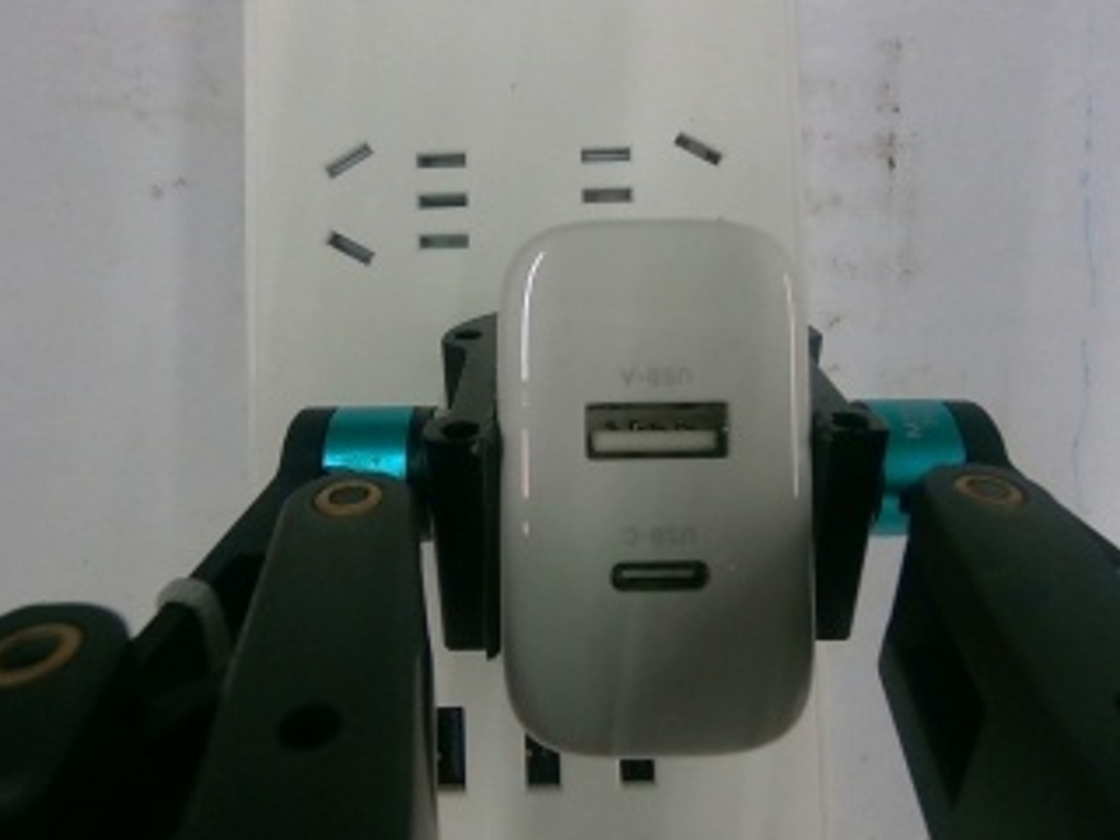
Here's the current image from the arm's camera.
If the gripper fingers can only open to 5 cm, is the white charger @ (656, 509) narrow enough to fit between them? Write 1 for yes and 0 for no.
Answer:
1
Where the white charger @ (656, 509) currently is, that's where the power strip @ (523, 89) should go; what's the move in the camera's left/right, up/down and forward/back directions? No need to be exact.
Answer:
Right 2 cm, down 6 cm, back 4 cm.
